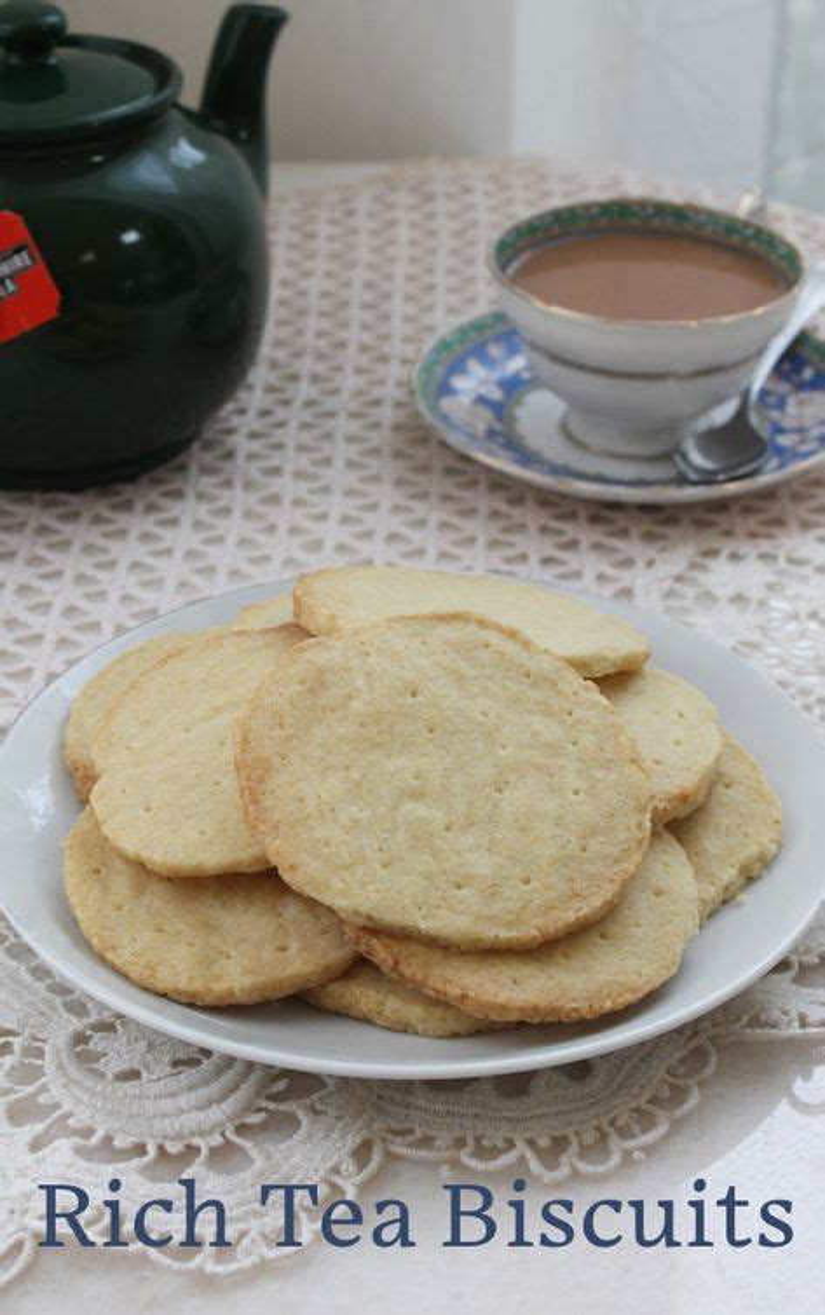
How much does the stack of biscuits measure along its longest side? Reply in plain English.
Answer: close to 13.8 centimetres
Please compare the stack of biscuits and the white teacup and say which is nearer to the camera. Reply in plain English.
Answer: The stack of biscuits.
